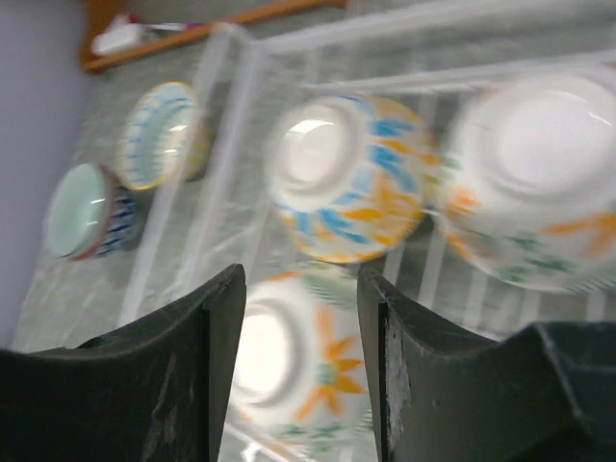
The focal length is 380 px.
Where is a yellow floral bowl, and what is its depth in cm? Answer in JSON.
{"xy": [349, 172], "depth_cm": 20.8}
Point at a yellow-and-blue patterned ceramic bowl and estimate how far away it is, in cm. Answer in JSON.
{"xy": [166, 130], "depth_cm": 44.9}
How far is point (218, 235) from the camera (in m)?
0.392
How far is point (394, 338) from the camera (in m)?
0.093
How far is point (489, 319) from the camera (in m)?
0.242
